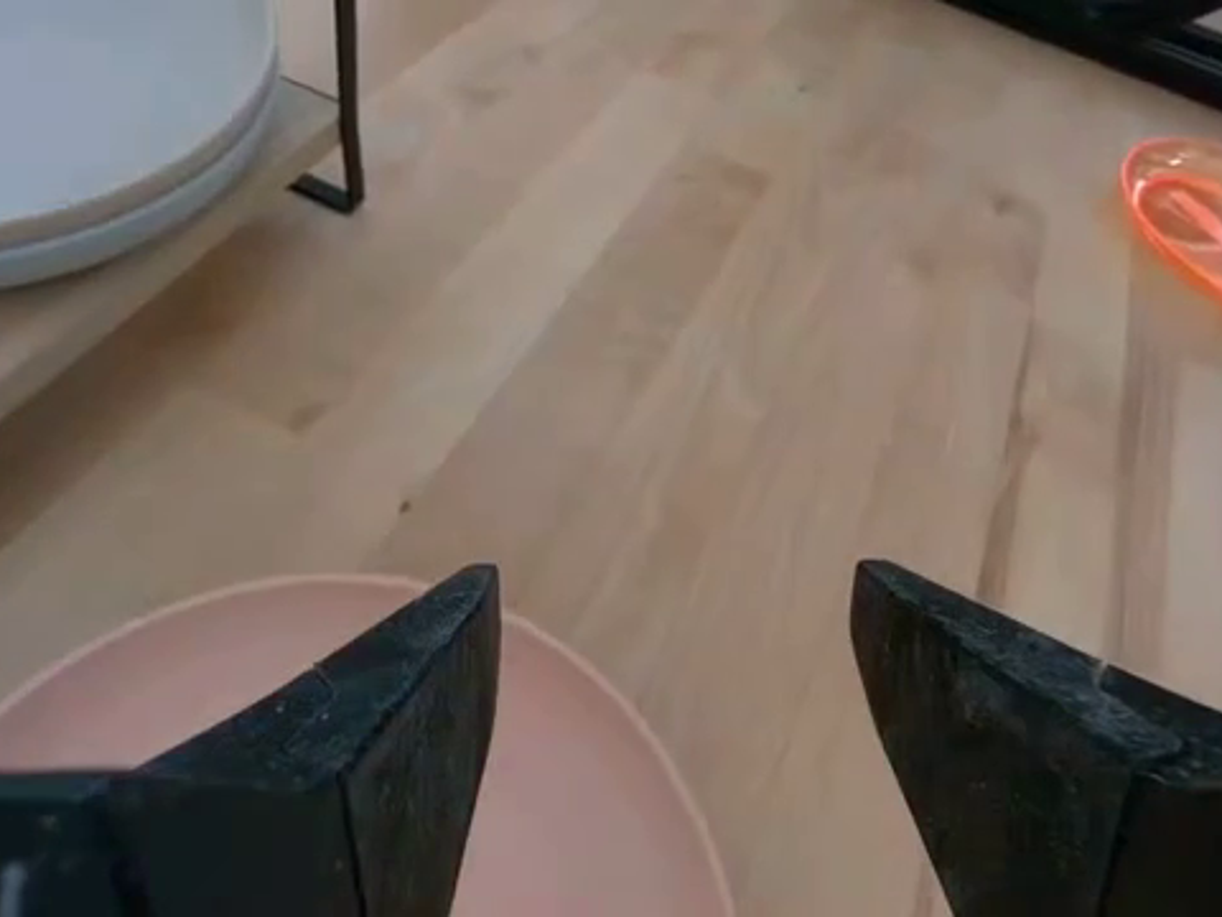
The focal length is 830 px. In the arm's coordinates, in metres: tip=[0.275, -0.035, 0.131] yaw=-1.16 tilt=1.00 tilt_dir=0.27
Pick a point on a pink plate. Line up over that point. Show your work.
Pink plate: at (589, 844)
Spot straight below the gripper: (532, 841)
Error right in the picture ≈ 0.015 m
Error up in the picture ≈ 0.000 m
Picture right, in the arm's axes = (cos(yaw), sin(yaw)) = (cos(-1.16), sin(-1.16)) = (0.399, -0.917)
Picture up, in the arm's axes = (-sin(yaw), cos(yaw)) = (0.917, 0.399)
Move = error right × picture right + error up × picture up = 0.015 × (0.399, -0.917) + 0.000 × (0.917, 0.399) = (0.006, -0.014) m
Target = tip + move = (0.275, -0.035) + (0.006, -0.014) = (0.281, -0.049) m
Distance to move = √(0.006² + (-0.014)²) = 0.015 m
Lined up before the move (within 0.02 m)? 0.015 < 0.02, so yes
